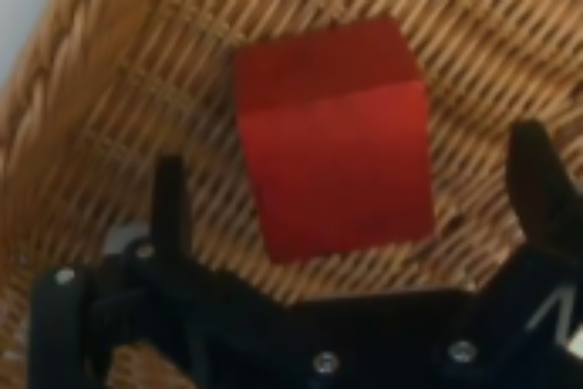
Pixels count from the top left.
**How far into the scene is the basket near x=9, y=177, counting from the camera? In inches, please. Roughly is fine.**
10 inches

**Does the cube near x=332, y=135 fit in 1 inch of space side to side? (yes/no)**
No

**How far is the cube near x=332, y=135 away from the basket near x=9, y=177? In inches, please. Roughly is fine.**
4 inches

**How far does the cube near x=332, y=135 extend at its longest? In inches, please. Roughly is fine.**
3 inches

